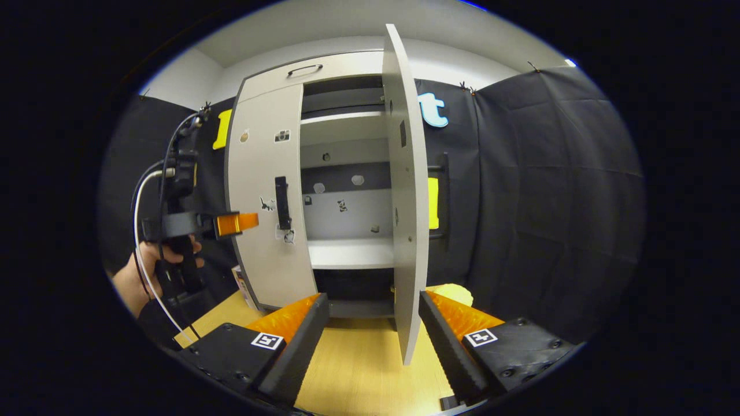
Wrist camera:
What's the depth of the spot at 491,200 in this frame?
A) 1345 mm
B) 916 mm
B)

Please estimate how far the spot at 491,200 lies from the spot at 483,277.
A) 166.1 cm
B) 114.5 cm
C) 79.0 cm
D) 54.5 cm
D)

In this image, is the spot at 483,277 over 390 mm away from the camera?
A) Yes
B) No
A)

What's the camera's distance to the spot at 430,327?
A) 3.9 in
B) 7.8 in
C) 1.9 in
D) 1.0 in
A)

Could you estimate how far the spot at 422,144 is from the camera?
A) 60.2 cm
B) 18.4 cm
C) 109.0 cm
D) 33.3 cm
B)

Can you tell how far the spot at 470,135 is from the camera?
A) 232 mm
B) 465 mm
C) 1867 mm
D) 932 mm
D)

